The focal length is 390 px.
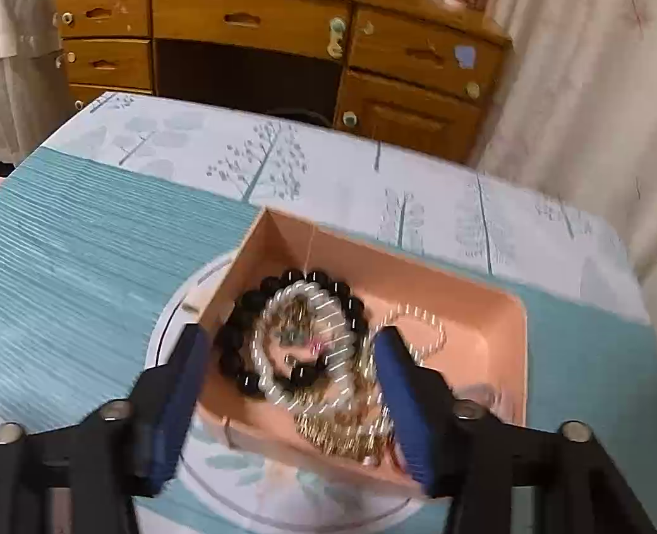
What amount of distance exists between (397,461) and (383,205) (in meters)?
0.217

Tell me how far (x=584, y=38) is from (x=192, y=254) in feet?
2.078

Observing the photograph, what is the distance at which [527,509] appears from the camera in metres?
0.188

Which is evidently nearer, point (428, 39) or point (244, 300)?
point (244, 300)

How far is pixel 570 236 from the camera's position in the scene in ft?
1.218

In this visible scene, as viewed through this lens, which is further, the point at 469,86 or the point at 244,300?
the point at 469,86

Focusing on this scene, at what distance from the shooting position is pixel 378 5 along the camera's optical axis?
715 millimetres

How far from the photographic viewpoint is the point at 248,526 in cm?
16.6

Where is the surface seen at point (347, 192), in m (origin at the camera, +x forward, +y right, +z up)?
(0.344, 0.018, 0.066)

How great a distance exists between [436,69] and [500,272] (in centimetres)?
67.4

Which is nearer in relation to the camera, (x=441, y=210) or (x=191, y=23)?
(x=441, y=210)

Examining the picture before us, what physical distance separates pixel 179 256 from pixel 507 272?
0.878 feet

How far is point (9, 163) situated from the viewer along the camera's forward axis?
1094mm

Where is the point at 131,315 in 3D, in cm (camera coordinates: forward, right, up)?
(22.9, -12.6, -3.3)

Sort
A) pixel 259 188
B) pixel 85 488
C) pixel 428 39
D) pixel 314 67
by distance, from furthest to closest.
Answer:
pixel 314 67 → pixel 428 39 → pixel 259 188 → pixel 85 488

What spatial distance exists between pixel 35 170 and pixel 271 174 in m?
0.236

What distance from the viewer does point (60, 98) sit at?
1024 millimetres

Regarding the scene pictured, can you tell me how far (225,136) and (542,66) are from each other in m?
0.604

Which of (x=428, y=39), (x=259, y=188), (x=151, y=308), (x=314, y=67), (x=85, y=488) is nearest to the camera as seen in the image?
(x=85, y=488)

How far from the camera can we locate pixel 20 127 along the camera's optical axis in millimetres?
937

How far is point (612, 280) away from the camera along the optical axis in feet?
1.107

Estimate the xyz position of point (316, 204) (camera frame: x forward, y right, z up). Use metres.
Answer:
(0.327, -0.010, 0.052)

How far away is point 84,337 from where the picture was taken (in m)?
0.210
